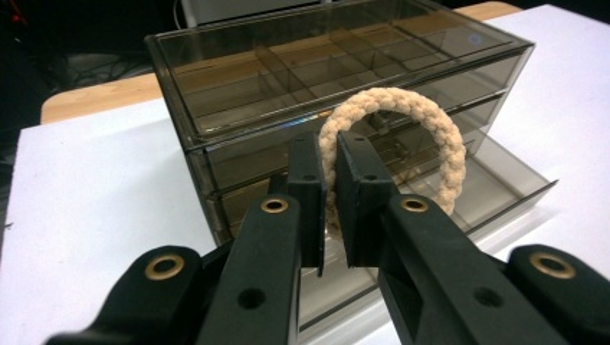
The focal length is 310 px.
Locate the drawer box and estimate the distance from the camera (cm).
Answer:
[338, 79], 28.4 cm

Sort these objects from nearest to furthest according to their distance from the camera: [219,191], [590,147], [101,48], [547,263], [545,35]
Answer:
[547,263] < [219,191] < [590,147] < [545,35] < [101,48]

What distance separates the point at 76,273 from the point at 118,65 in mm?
1786

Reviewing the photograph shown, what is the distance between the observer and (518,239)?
0.747 feet

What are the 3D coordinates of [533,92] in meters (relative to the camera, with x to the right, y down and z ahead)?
(0.268, -0.094, 0.364)

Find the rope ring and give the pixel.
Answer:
(394, 141)

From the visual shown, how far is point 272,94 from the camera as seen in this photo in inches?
9.78

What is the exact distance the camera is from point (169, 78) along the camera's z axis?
18.0 cm

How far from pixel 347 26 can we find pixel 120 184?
0.789 feet

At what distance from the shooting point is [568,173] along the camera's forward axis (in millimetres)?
274

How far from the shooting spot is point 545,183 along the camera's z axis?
227mm

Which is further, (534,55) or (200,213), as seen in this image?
(534,55)

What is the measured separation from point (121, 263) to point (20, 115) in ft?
4.649

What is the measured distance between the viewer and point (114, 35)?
154.1 cm

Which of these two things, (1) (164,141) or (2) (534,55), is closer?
(1) (164,141)

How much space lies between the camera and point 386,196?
0.264ft

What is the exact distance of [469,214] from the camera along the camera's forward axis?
0.241 m

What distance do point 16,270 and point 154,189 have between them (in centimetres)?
9.9

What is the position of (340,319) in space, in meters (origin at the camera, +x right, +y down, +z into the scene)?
(0.021, 0.087, 0.183)
